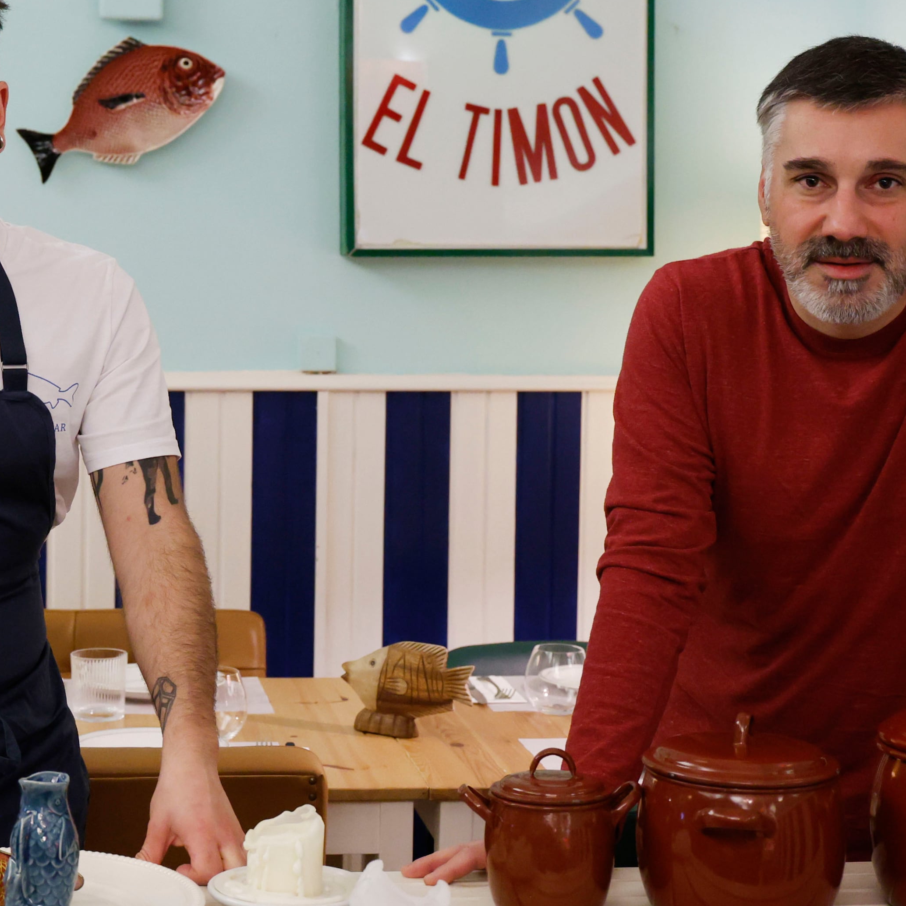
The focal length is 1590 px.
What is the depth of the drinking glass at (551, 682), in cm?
282.2
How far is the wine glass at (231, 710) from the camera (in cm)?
247.9
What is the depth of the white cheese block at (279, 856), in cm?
135.7
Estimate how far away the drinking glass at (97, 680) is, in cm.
243.4
